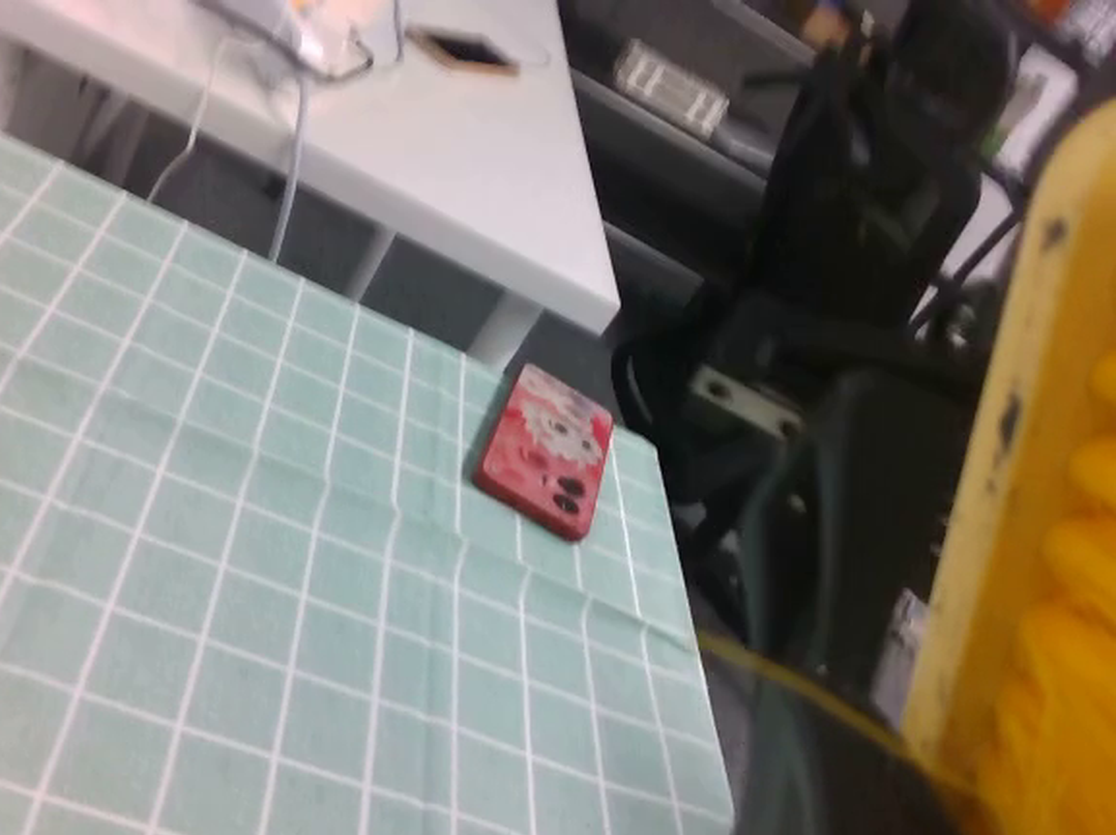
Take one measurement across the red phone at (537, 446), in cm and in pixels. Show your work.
Physical size ≈ 7.8 cm
Opposite edges: (492, 425), (602, 478)
Size in pixels = √((602 − 492)² + (478 − 425)²) = 122 px
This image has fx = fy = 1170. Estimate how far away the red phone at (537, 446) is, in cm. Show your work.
Depth = focal length × physical size / size in pixels = 1170 × 7.8 / 122 = 74.8 cm
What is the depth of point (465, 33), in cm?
137.2
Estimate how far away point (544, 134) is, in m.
1.247
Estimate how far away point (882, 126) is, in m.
1.405
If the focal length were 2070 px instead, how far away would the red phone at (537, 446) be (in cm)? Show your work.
Depth = focal length × physical size / size in pixels = 2070 × 7.8 / 122 = 132.3 cm
